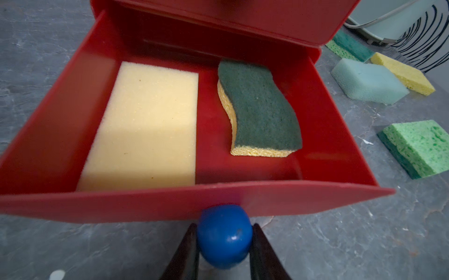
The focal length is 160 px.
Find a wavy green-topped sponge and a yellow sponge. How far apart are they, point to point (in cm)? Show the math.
Wavy green-topped sponge: at (260, 106), depth ≈ 16.2 cm
Yellow sponge: at (143, 126), depth ≈ 12.1 cm
Gap across the image ≈ 10.2 cm
Depth gap = 16.2 − 12.1 = 4.1 cm
Distance = √(gap across the image² + depth gap²) = √(10.2² + 4.1²) = 11.0 cm
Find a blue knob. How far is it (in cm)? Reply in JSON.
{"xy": [223, 242], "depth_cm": 7.0}
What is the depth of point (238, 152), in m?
0.144
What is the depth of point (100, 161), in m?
0.104
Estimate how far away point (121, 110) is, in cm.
12.3
